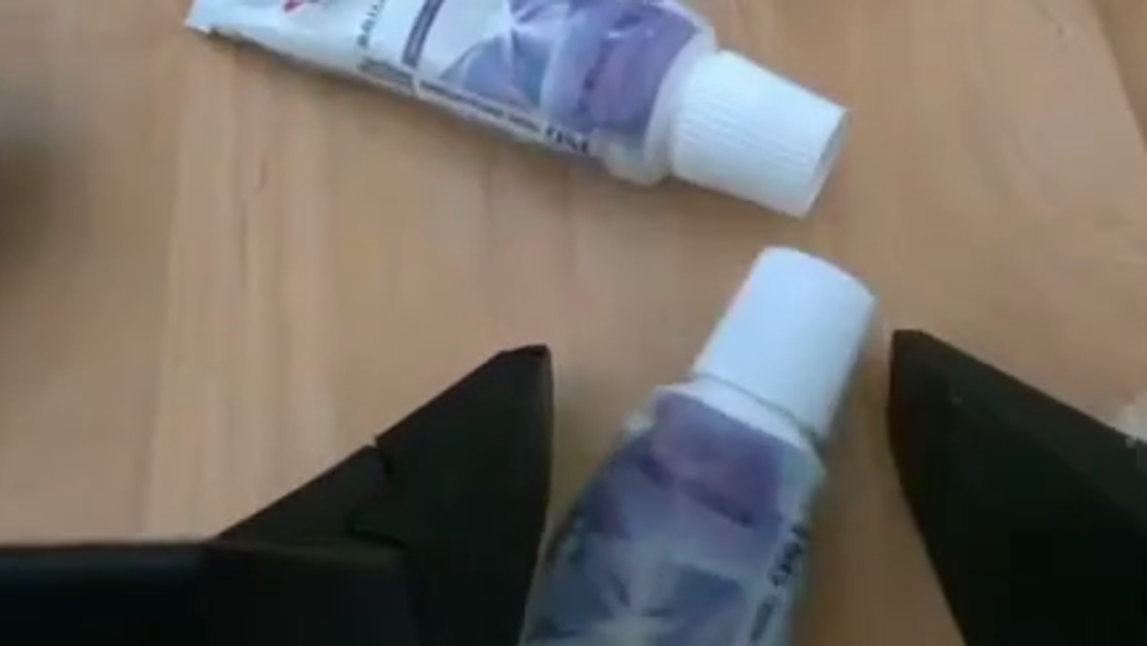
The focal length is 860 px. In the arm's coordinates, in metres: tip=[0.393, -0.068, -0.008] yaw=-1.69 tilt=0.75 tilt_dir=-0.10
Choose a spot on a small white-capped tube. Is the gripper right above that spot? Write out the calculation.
Small white-capped tube: at (694, 497)
Going straight down, the gripper lands at: (716, 364)
Error right in the picture ≈ -0.004 m
Error up in the picture ≈ -0.018 m
Picture right, in the arm's axes = (cos(yaw), sin(yaw)) = (cos(-1.69), sin(-1.69)) = (-0.119, -0.993)
Picture up, in the arm's axes = (-sin(yaw), cos(yaw)) = (0.993, -0.119)
Move = error right × picture right + error up × picture up = -0.004 × (-0.119, -0.993) + (-0.018) × (0.993, -0.119) = (-0.017, 0.006) m
Target = tip + move = (0.393, -0.068) + (-0.017, 0.006) = (0.376, -0.062) m
Distance to move = √((-0.017)² + 0.006²) = 0.018 m
Lined up (within 0.02 m)? 0.018 < 0.02, so yes
